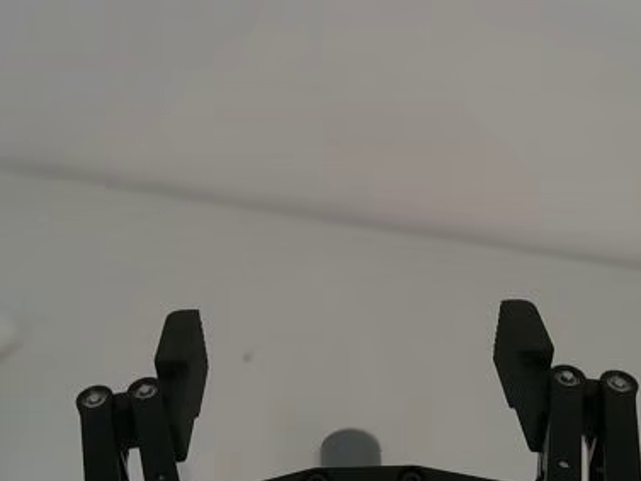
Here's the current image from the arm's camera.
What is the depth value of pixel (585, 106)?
About 41 cm.
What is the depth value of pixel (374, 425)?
About 34 cm.
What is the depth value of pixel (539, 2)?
About 39 cm.
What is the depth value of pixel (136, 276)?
About 43 cm.
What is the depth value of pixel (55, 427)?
About 33 cm.
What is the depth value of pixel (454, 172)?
About 45 cm.
